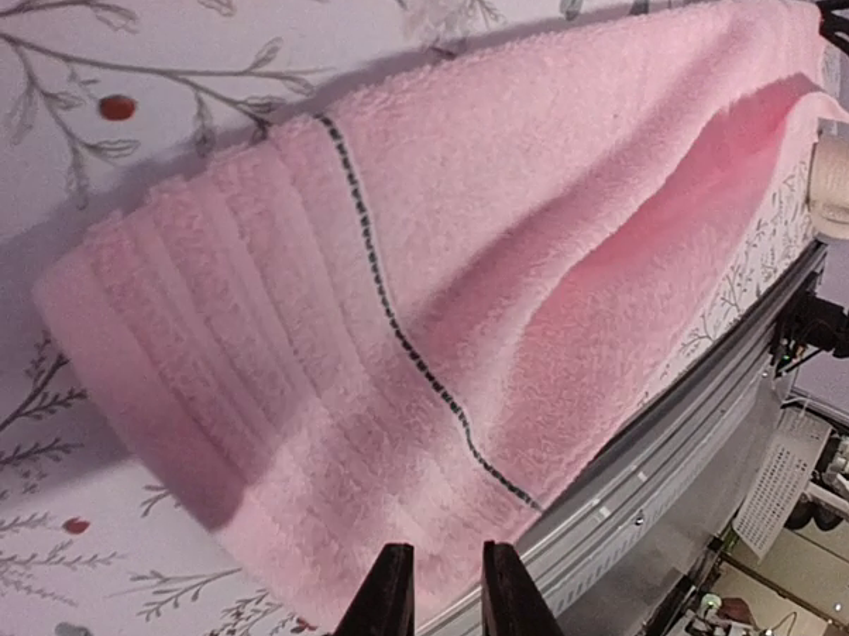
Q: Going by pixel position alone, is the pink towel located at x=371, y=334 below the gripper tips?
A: no
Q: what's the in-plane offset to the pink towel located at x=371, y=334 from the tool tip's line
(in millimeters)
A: left: 20 millimetres; up: 30 millimetres
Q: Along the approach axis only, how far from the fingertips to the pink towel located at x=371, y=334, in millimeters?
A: 48 millimetres
